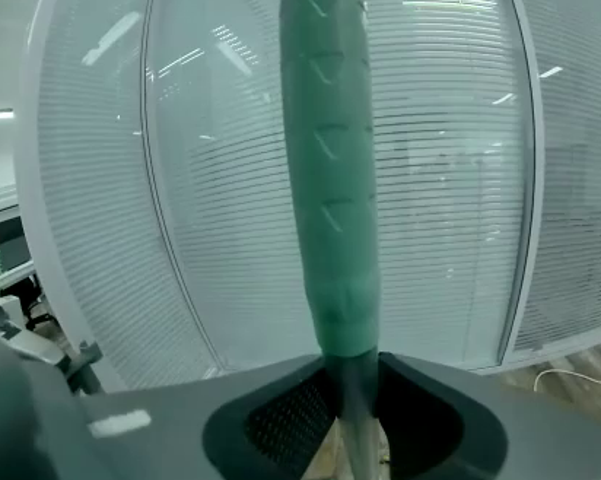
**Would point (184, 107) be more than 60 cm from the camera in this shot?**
yes

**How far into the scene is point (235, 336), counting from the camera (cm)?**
around 90.5 cm

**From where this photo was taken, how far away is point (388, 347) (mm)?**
around 703 mm

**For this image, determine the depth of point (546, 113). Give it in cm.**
around 33.3 cm

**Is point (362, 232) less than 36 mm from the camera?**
no

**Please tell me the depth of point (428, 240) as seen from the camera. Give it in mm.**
around 568 mm

